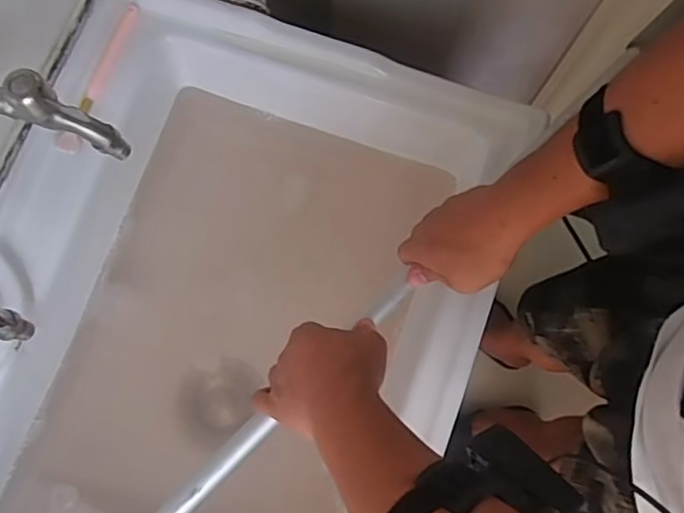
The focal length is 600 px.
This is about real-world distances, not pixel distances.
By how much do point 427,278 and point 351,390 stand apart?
0.18m

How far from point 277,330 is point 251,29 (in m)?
0.35

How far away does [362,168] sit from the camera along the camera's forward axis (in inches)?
28.82

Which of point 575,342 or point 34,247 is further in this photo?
point 575,342

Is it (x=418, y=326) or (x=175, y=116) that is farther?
(x=175, y=116)

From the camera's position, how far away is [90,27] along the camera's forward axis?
0.64 meters

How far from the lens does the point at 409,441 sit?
0.39 m

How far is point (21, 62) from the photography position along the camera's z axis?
0.75 metres

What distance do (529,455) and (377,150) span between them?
0.45m

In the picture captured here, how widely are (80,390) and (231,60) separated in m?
0.41

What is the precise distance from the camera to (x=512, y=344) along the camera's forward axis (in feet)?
3.98

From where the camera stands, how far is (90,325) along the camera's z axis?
663mm

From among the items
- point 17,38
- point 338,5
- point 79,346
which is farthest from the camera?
point 338,5

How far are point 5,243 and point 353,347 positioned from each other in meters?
0.38

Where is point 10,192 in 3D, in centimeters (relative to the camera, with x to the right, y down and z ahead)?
(-34.2, -6.6, 59.6)

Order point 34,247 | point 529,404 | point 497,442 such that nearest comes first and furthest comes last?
point 497,442 < point 34,247 < point 529,404

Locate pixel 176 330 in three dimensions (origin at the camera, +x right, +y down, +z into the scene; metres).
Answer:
(-0.194, 0.086, 0.692)

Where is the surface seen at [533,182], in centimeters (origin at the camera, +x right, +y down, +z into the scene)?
(14.1, -5.5, 45.5)

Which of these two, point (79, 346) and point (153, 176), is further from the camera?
point (153, 176)

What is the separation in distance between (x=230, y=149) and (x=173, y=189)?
8.8cm

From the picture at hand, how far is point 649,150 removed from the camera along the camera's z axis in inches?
15.37

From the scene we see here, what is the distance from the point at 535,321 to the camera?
0.87 m

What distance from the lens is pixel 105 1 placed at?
0.66 metres
